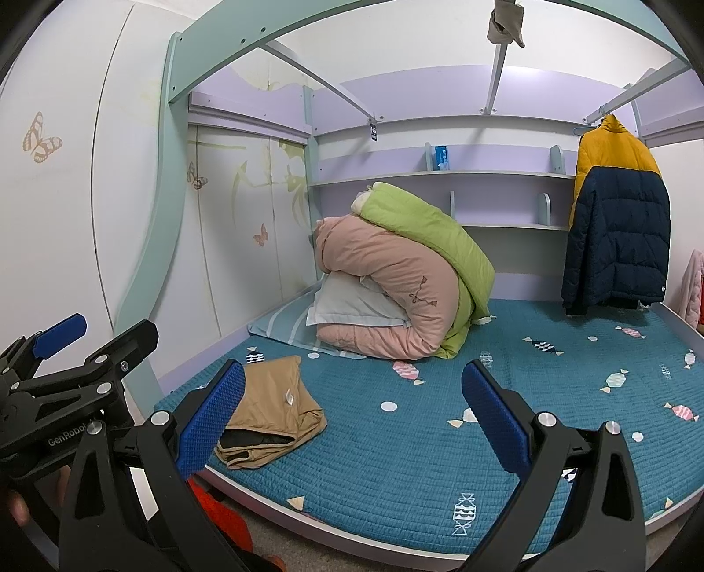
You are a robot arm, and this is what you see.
Question: Relative to the camera, is the spot at (547, 319) nearer than the spot at (354, 441)?
Answer: No.

Question: Quick check: how far is the spot at (354, 441) from the spot at (271, 121)? I need it in cm.
Answer: They're about 124.9 centimeters apart.

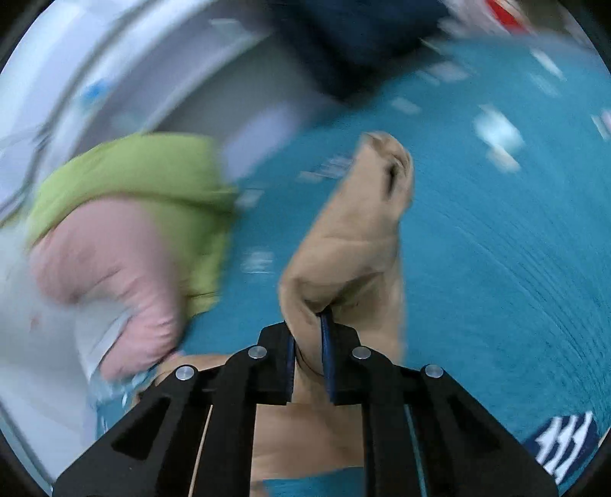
Question: Relative to the camera, is the spot at (237, 194) nearer than the spot at (292, 288)?
Answer: No.

Question: Quick check: how far is the spot at (457, 293) from the spot at (370, 388)? I need it in cm.
Answer: They're about 17.5 centimeters apart.

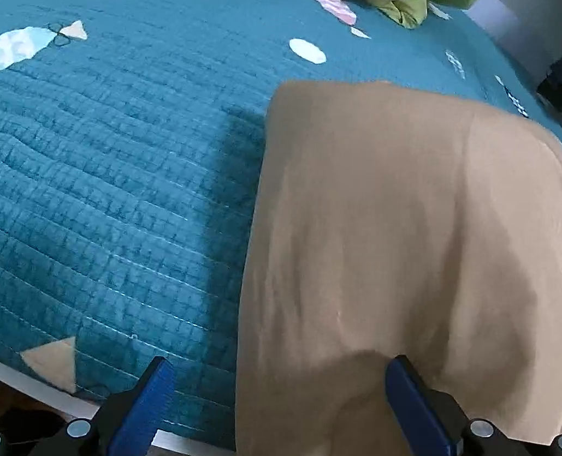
Question: Relative to the camera, is the spot at (133, 16) nearer than the spot at (367, 52)?
Answer: Yes.

Question: Quick check: how far is the spot at (495, 443) from the spot at (53, 348)? I need it in cm.
Answer: They're about 18.6 centimeters apart.

